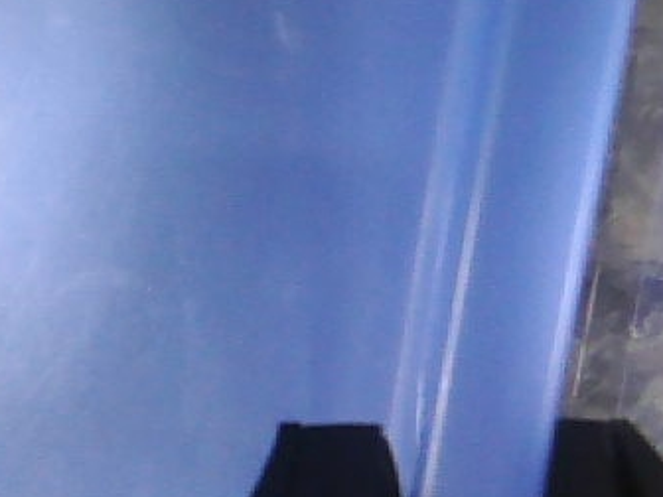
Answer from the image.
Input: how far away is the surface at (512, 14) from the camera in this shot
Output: Roughly 5.6 inches from the viewpoint.
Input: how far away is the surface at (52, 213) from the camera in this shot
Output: Roughly 7.8 inches from the viewpoint.
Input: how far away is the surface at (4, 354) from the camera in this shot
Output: Roughly 7.7 inches from the viewpoint.
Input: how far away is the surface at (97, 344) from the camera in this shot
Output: Roughly 7.7 inches from the viewpoint.
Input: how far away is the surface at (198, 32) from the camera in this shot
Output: Roughly 7.9 inches from the viewpoint.
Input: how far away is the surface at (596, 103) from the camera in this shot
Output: Roughly 4.4 inches from the viewpoint.
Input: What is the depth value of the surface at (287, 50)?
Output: I'd say 7.8 inches.
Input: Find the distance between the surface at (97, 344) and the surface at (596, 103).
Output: I get 4.6 inches.
